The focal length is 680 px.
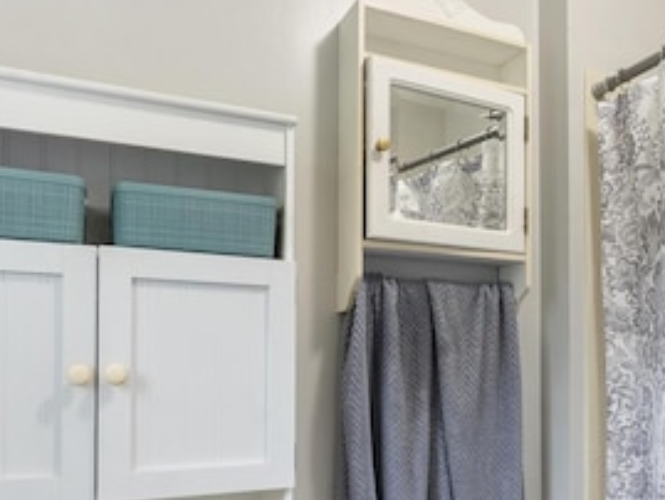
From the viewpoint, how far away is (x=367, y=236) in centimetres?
135

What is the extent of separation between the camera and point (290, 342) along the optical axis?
1182mm

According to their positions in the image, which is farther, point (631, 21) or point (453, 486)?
point (631, 21)

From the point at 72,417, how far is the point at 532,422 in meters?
1.00

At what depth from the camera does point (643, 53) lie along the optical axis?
5.50 ft

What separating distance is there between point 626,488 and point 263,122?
1037mm

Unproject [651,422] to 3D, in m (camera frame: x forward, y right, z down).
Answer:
(1.30, 0.67, 0.36)

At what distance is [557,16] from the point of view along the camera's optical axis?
5.43 feet

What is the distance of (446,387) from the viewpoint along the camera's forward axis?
1409 millimetres

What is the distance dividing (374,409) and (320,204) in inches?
17.7

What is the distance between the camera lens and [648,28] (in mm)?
1700

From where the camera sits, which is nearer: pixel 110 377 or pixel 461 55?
pixel 110 377

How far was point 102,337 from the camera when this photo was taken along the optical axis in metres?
1.09

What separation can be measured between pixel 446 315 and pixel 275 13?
71 cm

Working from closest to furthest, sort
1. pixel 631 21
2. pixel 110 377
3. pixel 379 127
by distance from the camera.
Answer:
pixel 110 377
pixel 379 127
pixel 631 21

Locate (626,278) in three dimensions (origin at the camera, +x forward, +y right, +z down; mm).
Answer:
(1405, 646, 61)

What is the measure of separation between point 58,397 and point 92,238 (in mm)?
356

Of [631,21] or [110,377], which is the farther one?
[631,21]

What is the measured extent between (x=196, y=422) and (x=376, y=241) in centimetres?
49

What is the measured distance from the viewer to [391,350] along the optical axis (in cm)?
139

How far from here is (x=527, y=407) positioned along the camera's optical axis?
1.54 metres

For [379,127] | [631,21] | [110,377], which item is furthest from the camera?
[631,21]

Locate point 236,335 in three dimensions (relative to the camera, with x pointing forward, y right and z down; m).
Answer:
(1.17, -0.15, 0.15)
